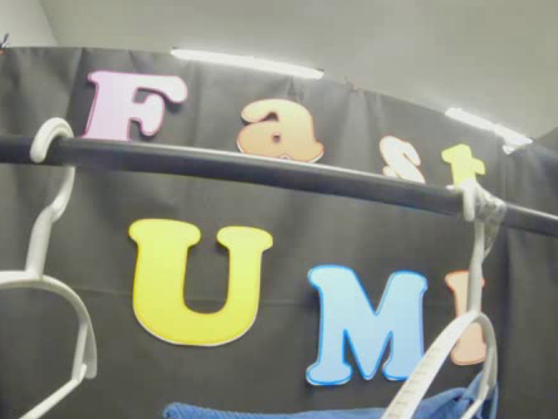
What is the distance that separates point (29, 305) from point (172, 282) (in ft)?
1.04

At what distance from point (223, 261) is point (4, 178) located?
0.58 metres

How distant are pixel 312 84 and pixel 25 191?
88.2 centimetres

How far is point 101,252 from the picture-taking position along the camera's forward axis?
2.607 feet

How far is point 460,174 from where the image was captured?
3.556 ft

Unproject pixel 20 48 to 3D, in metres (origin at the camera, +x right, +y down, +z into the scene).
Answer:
(-0.778, -0.639, 1.021)

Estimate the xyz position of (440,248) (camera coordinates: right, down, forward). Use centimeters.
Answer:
(41.6, 9.6, 95.9)

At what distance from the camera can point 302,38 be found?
234.5 cm

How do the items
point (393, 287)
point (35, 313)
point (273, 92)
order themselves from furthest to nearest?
1. point (273, 92)
2. point (393, 287)
3. point (35, 313)

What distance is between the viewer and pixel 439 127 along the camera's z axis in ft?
3.83

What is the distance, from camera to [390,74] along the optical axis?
2528mm

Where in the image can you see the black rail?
(229, 162)

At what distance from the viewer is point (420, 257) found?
3.079 ft

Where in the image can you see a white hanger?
(419, 412)

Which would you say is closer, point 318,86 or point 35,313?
point 35,313

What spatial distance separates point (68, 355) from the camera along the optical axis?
0.67 meters

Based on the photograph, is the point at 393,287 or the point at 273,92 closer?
the point at 393,287

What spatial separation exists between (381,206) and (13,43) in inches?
55.28

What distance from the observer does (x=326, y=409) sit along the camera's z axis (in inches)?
28.83
